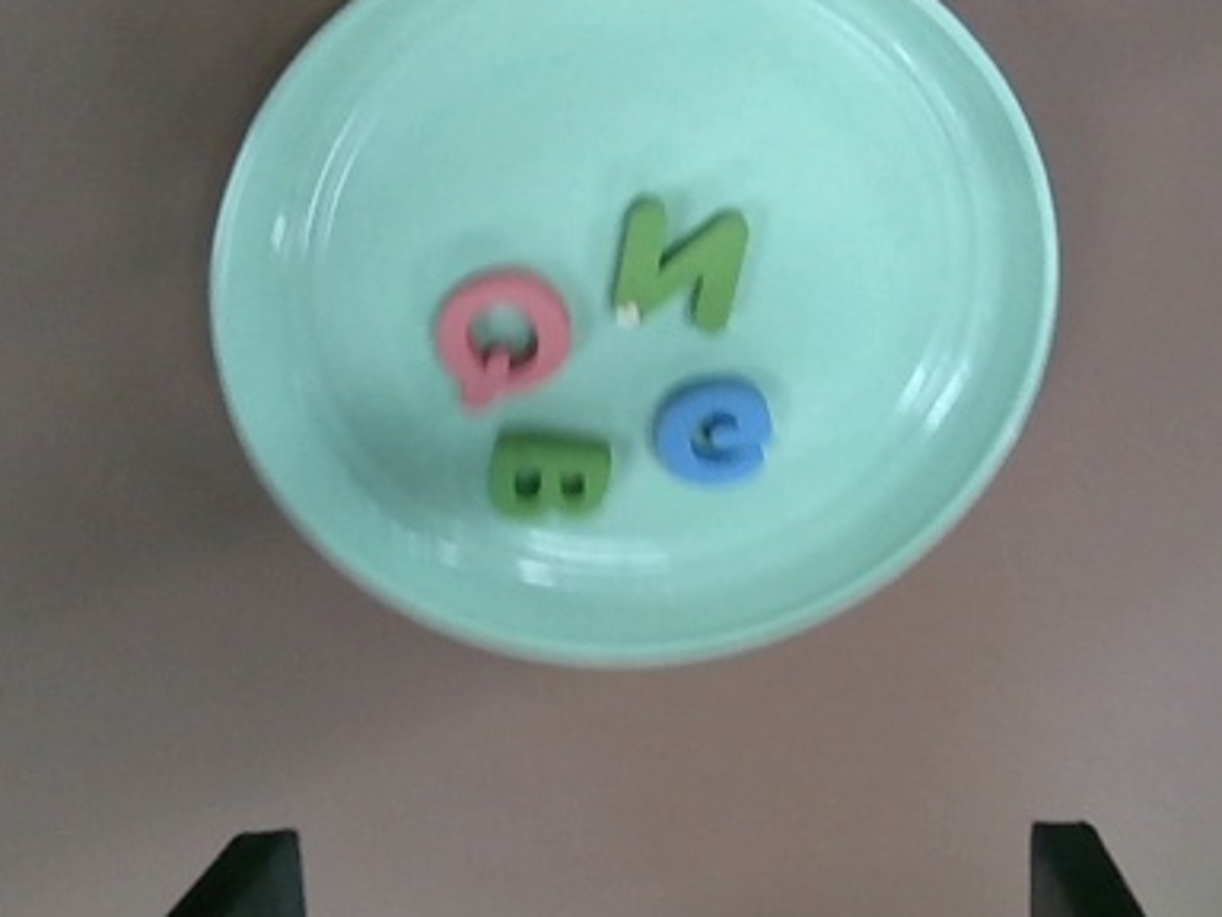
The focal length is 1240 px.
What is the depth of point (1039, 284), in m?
0.301
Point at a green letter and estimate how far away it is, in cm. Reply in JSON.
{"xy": [653, 272], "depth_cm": 30.4}
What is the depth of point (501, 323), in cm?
30.8
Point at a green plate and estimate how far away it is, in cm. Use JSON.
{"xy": [701, 58], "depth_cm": 28.3}
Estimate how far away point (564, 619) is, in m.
0.338
